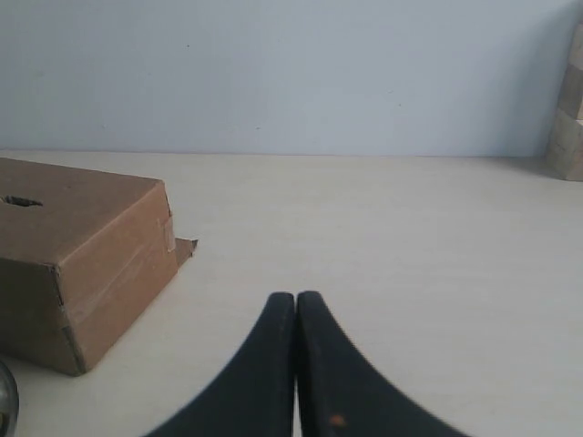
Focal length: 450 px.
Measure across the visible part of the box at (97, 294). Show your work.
True size ≈ 16.0 cm
Edge pixels: (97, 171), (97, 362)
Apparent size = 362 − 171 = 191 px
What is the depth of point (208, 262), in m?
0.462
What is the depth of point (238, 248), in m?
0.482
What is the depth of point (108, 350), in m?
0.361
